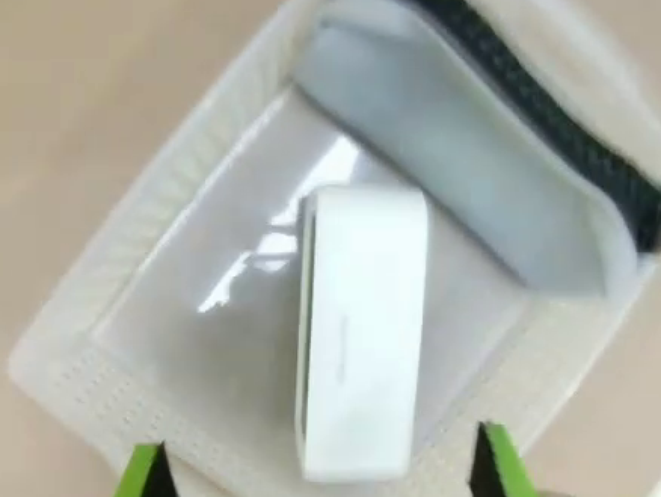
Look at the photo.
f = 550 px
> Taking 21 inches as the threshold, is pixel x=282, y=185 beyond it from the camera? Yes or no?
No
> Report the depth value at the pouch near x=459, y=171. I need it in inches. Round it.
10 inches
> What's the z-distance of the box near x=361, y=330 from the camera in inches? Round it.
10 inches
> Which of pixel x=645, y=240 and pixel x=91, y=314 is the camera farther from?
Pixel x=91, y=314
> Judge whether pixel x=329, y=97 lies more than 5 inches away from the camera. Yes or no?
Yes
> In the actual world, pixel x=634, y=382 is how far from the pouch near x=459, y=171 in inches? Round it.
8 inches
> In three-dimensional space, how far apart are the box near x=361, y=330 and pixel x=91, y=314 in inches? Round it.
5 inches
